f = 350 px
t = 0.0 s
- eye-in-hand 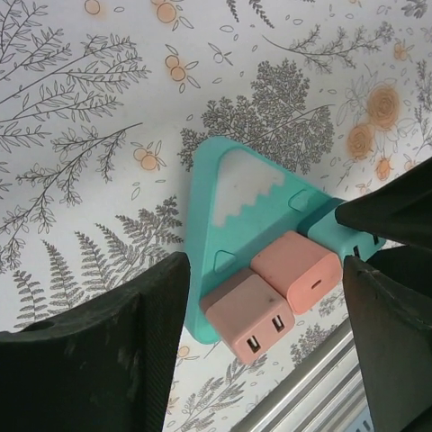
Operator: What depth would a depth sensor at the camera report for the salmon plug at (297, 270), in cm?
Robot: 21.1cm
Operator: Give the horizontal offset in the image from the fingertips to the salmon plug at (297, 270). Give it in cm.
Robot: right 1.9cm
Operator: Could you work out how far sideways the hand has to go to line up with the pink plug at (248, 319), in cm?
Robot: left 0.9cm
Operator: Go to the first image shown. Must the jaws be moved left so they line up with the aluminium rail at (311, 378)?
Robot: nope
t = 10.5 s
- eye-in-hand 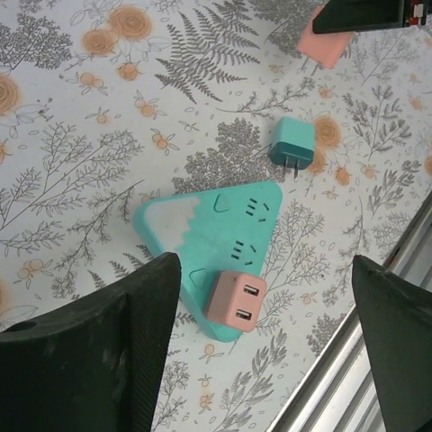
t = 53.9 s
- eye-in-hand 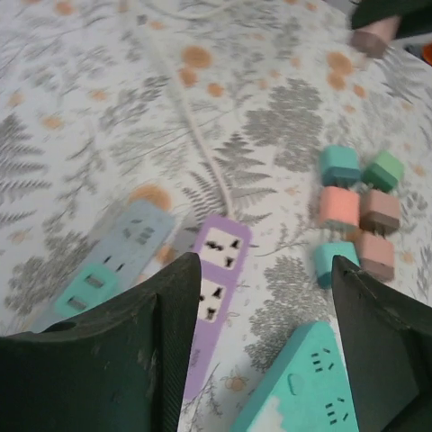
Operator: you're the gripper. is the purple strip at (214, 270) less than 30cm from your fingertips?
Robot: yep
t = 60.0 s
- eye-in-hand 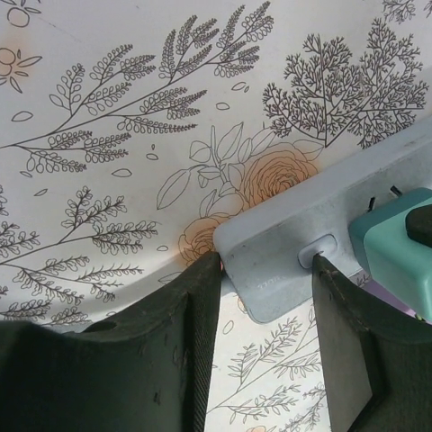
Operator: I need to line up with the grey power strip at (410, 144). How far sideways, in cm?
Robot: right 6.4cm
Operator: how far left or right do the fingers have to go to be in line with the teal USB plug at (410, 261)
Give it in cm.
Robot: right 4.8cm
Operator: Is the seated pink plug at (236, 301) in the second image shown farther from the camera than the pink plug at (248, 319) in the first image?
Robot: yep
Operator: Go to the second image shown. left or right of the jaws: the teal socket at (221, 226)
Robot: left
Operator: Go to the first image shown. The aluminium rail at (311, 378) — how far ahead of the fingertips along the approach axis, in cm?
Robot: 1.5cm
